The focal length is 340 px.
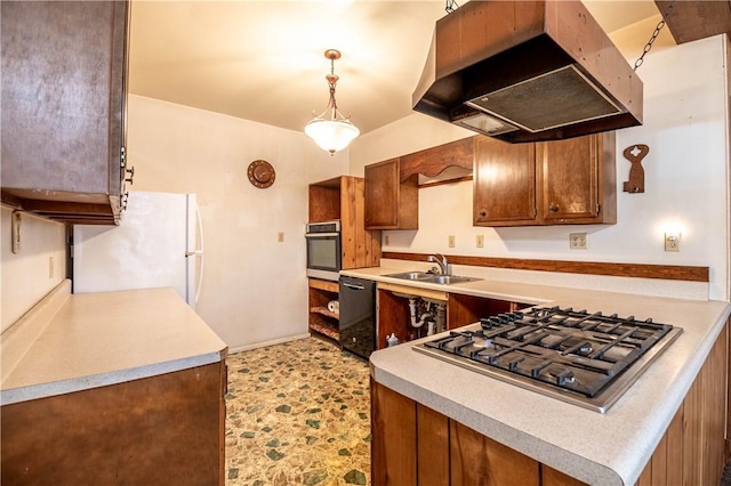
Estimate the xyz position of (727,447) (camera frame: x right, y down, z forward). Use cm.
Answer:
(195, 111, 182)

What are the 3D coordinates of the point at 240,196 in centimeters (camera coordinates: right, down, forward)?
(-134, -50, 360)

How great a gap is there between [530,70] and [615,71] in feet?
1.05

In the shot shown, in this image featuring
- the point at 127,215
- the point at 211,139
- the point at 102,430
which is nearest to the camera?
the point at 102,430

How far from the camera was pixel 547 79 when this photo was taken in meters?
1.04

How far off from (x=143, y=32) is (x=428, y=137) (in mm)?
2390

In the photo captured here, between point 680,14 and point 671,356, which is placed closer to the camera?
point 671,356

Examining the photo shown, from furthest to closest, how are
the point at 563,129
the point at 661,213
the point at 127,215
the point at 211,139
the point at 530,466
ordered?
the point at 211,139
the point at 127,215
the point at 661,213
the point at 563,129
the point at 530,466

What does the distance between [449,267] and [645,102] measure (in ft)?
5.73

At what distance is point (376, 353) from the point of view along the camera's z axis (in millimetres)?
1047

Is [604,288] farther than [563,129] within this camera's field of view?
Yes

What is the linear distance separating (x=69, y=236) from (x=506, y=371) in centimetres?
268

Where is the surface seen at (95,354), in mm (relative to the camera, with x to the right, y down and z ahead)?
(-866, 357, 1079)

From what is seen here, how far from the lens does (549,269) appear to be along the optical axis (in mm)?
2426

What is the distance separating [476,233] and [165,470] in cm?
259

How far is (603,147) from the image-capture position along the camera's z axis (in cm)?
193

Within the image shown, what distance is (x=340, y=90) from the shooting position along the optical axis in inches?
115

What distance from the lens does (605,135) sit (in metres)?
1.95

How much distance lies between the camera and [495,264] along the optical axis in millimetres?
2789

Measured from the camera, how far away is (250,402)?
2.47 m

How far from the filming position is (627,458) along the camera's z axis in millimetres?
547

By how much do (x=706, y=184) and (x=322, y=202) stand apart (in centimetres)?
337

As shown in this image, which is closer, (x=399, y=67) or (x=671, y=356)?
(x=671, y=356)
